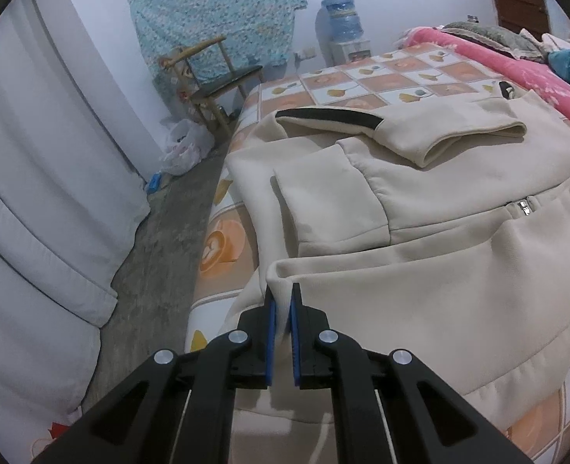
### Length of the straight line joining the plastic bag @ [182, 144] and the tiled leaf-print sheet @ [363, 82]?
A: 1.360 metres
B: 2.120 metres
A

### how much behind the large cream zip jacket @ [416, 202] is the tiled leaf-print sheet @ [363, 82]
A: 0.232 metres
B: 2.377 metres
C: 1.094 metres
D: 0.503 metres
A

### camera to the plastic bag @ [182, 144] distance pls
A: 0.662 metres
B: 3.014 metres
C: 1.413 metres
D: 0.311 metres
C

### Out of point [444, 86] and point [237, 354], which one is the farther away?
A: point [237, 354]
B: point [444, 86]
B

